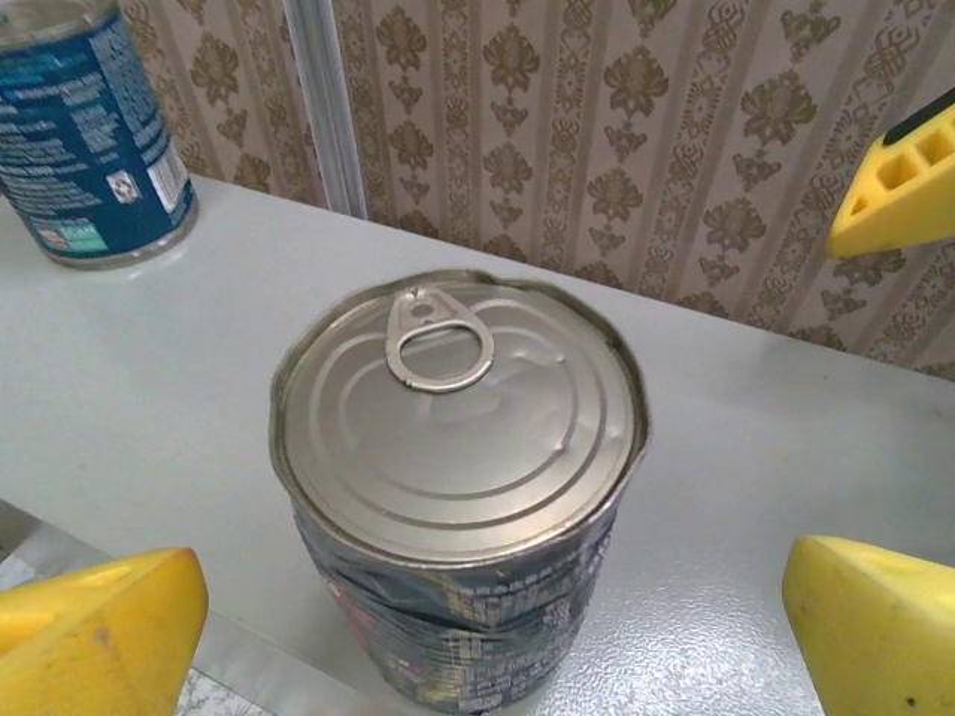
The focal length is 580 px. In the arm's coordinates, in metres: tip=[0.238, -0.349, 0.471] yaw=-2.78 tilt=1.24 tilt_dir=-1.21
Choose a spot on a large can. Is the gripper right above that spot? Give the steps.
Large can: at (463, 424)
Where the gripper would land: (493, 585)
Offset right in the picture ~ -0.005 m
Offset up in the picture ~ 0.026 m
Picture right, in the arm's axes = (cos(yaw), sin(yaw)) = (cos(-2.78), sin(-2.78)) = (-0.935, -0.354)
Picture up, in the arm's axes = (-sin(yaw), cos(yaw)) = (0.354, -0.935)
Move = offset right * picture right + offset up * picture up = -0.005 * (-0.935, -0.354) + 0.026 * (0.354, -0.935) = (0.014, -0.023) m
Target = tip + move = (0.238, -0.349) + (0.014, -0.023) = (0.252, -0.372) m
Distance to move = sqrt(0.014**2 + (-0.023)**2) = 0.027 m
Lined up (within 0.02 m)? 0.027 >= 0.02, so no
